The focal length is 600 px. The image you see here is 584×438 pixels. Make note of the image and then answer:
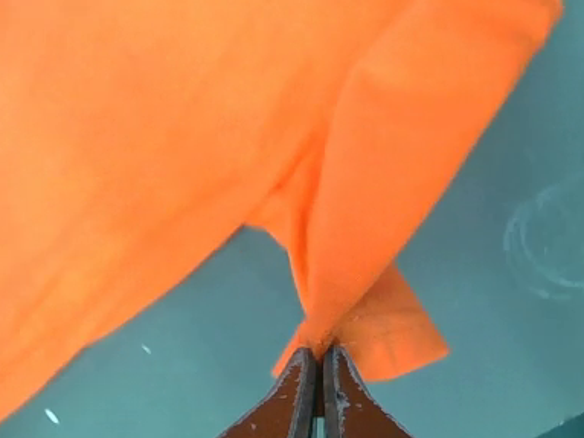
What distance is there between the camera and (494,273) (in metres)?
0.254

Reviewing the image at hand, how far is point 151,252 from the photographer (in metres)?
0.284

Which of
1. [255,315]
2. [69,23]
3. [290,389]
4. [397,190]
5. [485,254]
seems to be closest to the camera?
[290,389]

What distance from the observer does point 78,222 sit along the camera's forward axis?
0.289 m

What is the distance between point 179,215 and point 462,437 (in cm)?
16.3

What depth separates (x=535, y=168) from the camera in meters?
0.252

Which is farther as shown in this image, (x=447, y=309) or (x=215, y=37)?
(x=215, y=37)

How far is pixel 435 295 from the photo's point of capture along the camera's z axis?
25.9 centimetres

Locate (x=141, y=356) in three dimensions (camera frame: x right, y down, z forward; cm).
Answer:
(-7.2, 6.6, 28.8)

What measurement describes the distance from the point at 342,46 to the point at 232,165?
71mm

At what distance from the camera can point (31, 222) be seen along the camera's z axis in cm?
29.4

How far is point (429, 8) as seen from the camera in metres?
0.235

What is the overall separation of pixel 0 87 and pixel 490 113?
229 mm

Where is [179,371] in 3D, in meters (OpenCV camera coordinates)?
(-0.054, 0.073, 0.283)

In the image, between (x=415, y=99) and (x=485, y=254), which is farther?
(x=485, y=254)

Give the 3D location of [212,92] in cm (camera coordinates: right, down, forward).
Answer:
(-3.5, -5.7, 28.1)

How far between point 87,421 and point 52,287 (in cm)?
6.8

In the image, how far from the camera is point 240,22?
0.918 ft

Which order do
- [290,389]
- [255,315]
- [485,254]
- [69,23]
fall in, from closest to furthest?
[290,389] → [485,254] → [255,315] → [69,23]

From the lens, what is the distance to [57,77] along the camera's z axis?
29.9 centimetres

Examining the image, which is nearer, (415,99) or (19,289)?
(415,99)

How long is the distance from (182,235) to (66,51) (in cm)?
10.4

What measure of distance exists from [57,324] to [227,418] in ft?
0.312
